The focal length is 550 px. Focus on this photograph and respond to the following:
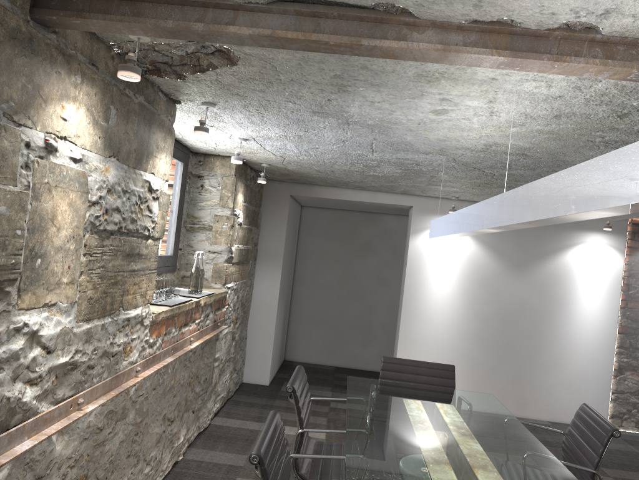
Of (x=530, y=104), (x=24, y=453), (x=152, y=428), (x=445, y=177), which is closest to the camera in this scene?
(x=24, y=453)

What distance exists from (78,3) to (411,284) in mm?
4594

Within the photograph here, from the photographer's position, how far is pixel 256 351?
5.82 metres

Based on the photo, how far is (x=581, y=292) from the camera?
565cm

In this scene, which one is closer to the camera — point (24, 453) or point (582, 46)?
point (582, 46)

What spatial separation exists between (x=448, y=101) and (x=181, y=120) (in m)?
1.70

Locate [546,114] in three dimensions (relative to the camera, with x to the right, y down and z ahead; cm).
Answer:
(95, -52, 232)

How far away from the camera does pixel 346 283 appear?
23.4 feet

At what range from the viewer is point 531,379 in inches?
223

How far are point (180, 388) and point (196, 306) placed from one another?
522 mm

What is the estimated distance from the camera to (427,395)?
3224mm

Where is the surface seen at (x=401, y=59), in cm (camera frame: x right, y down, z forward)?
(24, -53, 161)

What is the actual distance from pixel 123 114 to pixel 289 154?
1.91 m

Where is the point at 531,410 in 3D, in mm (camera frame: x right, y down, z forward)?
(2163, 1736, 5649)

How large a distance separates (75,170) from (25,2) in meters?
0.56

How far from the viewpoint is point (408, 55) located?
157 cm

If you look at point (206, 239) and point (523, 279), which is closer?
point (206, 239)

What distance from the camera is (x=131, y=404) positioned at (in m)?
2.70

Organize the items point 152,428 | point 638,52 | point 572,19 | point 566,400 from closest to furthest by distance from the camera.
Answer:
point 572,19 → point 638,52 → point 152,428 → point 566,400

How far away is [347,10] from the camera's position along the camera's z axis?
5.07ft

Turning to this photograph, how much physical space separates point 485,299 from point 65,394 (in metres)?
4.52

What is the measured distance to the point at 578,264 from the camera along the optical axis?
5655 millimetres

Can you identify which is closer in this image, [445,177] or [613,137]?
[613,137]
